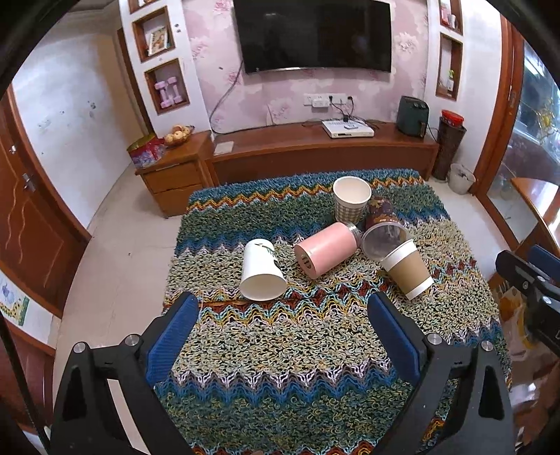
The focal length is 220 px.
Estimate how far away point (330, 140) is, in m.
1.276
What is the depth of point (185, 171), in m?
1.212
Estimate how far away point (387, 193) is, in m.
0.478
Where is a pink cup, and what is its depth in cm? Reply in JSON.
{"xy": [321, 251], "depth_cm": 32.6}
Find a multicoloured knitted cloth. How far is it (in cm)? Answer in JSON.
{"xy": [294, 373], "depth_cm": 26.4}
